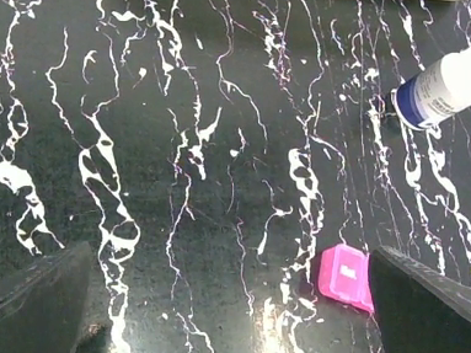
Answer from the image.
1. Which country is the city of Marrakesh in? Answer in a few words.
Morocco
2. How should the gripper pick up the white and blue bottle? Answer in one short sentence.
Close the fingers gently around its sides so it doesn't get squashed or roll away.
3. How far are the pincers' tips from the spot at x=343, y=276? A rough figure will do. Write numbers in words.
nine inches
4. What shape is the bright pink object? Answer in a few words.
Roughly a rounded block
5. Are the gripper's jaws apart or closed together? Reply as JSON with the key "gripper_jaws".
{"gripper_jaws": "apart"}
